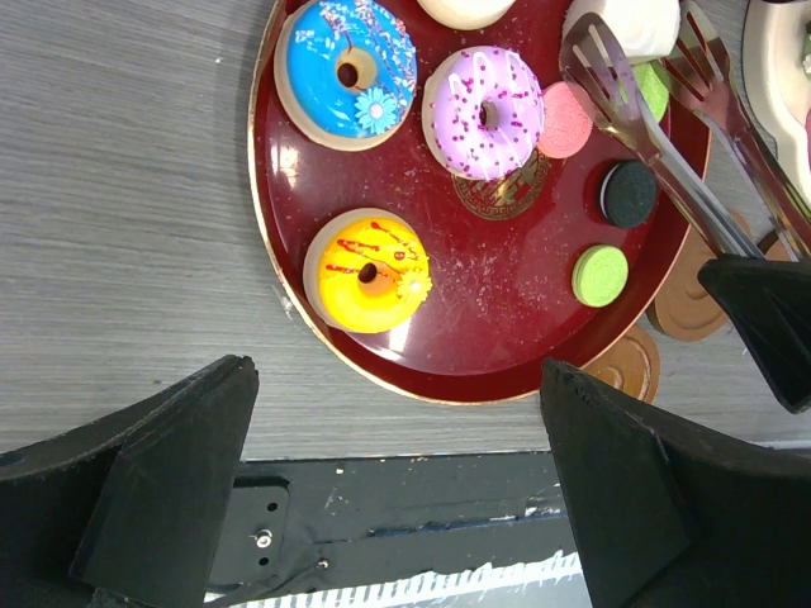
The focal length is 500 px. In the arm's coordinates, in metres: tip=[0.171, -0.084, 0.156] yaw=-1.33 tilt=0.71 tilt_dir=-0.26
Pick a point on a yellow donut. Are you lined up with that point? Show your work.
Yellow donut: at (384, 275)
Where the gripper would land if lowered vertically: (308, 283)
Error right in the image ≈ 0.041 m
Error up in the image ≈ 0.001 m
Image right, in the arm's axes = (cos(yaw), sin(yaw)) = (cos(-1.33), sin(-1.33)) = (0.238, -0.971)
Image up, in the arm's axes = (-sin(yaw), cos(yaw)) = (0.971, 0.238)
Move = error right · image right + error up · image up = 0.041 · (0.238, -0.971) + 0.001 · (0.971, 0.238) = (0.011, -0.040) m
New position = tip + move = (0.171, -0.084) + (0.011, -0.040) = (0.182, -0.124) m
Distance to move = √(0.011² + (-0.040)²) = 0.041 m
Lined up (within 0.02 m)? 0.041 ≥ 0.02, so no
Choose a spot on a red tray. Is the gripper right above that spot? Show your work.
Red tray: at (502, 310)
Where the gripper would land if lowered vertically: (308, 283)
Error right in the image ≈ 0.134 m
Error up in the image ≈ -0.035 m
Image right, in the arm's axes = (cos(yaw), sin(yaw)) = (cos(-1.33), sin(-1.33)) = (0.238, -0.971)
Image up, in the arm's axes = (-sin(yaw), cos(yaw)) = (0.971, 0.238)
Move = error right · image right + error up · image up = 0.134 · (0.238, -0.971) + (-0.035) · (0.971, 0.238) = (-0.002, -0.138) m
New position = tip + move = (0.171, -0.084) + (-0.002, -0.138) = (0.169, -0.222) m
Distance to move = √((-0.002)² + (-0.138)²) = 0.138 m
Lined up (within 0.02 m)? 0.138 ≥ 0.02, so no
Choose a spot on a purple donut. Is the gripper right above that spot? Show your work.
Purple donut: at (483, 104)
Where the gripper would land if lowered vertically: (308, 283)
Error right in the image ≈ 0.103 m
Error up in the image ≈ 0.092 m
Image right, in the arm's axes = (cos(yaw), sin(yaw)) = (cos(-1.33), sin(-1.33)) = (0.238, -0.971)
Image up, in the arm's axes = (-sin(yaw), cos(yaw)) = (0.971, 0.238)
Move = error right · image right + error up · image up = 0.103 · (0.238, -0.971) + 0.092 · (0.971, 0.238) = (0.114, -0.078) m
New position = tip + move = (0.171, -0.084) + (0.114, -0.078) = (0.285, -0.162) m
Distance to move = √(0.114² + (-0.078)²) = 0.138 m
Lined up (within 0.02 m)? 0.138 ≥ 0.02, so no
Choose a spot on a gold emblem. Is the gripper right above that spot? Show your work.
Gold emblem: at (499, 199)
Where the gripper would land if lowered vertically: (308, 283)
Error right in the image ≈ 0.125 m
Error up in the image ≈ 0.039 m
Image right, in the arm's axes = (cos(yaw), sin(yaw)) = (cos(-1.33), sin(-1.33)) = (0.238, -0.971)
Image up, in the arm's axes = (-sin(yaw), cos(yaw)) = (0.971, 0.238)
Move = error right · image right + error up · image up = 0.125 · (0.238, -0.971) + 0.039 · (0.971, 0.238) = (0.068, -0.112) m
New position = tip + move = (0.171, -0.084) + (0.068, -0.112) = (0.239, -0.196) m
Distance to move = √(0.068² + (-0.112)²) = 0.131 m
Lined up (within 0.02 m)? 0.131 ≥ 0.02, so no
